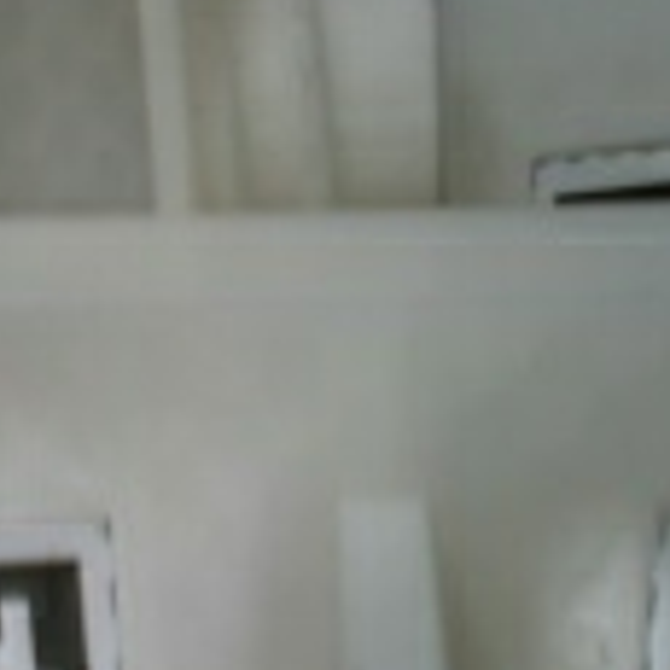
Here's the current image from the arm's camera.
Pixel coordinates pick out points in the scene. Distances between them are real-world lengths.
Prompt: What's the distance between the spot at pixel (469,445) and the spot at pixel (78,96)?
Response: 8.0 cm.

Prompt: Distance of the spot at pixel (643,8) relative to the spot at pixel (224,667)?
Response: 7.7 cm.

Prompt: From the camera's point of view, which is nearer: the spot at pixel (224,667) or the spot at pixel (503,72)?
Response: The spot at pixel (224,667).

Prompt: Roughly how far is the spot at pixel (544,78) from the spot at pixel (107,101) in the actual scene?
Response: 6.2 cm.

